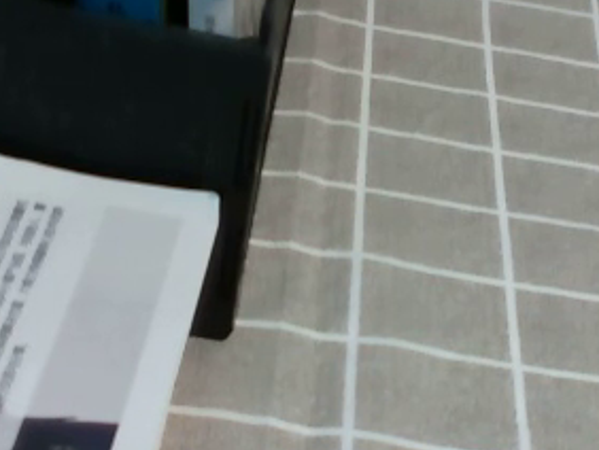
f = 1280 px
What's the front-to-back distance from the spot at <362, 436> to the spot at <302, 168>, relative to the camera? Spell it out.

ten centimetres

Depth estimate for the spot at <355, 300>, please. Spell it out.

thirty-nine centimetres

How far is the spot at <258, 141> from where the picture was taken? Spell it out.

thirty-three centimetres

I want to know how far the spot at <485, 130> is from the camera. Spell it out.

forty-eight centimetres

